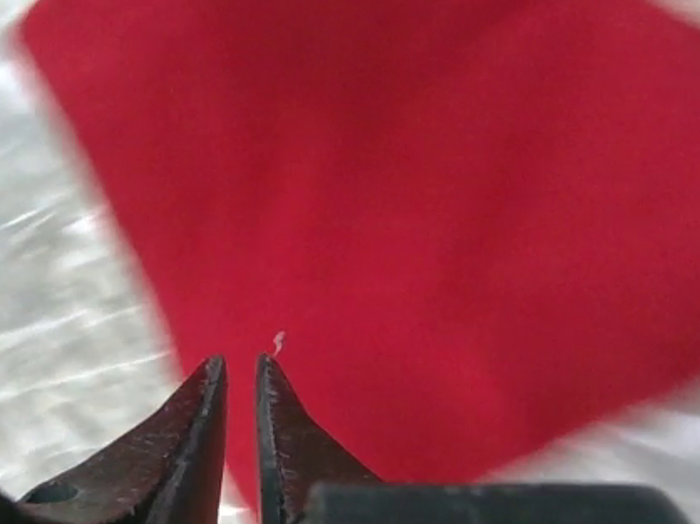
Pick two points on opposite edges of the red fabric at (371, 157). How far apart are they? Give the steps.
True size: about 20.7 cm
Edge pixels: (144, 268), (666, 15)
Size in pixels = sqrt((666 - 144)^2 + (268 - 15)^2) = 580 px
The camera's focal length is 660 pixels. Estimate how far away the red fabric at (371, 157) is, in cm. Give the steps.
Depth = focal length * true size / size in pixels = 660 * 20.7 / 580 = 23.6 cm
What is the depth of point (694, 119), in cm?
19.1
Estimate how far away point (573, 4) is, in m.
0.20
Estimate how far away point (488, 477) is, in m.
0.23
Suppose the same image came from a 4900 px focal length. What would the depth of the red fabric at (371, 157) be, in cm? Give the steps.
Depth = focal length * true size / size in pixels = 4900 * 20.7 / 580 = 174.9 cm
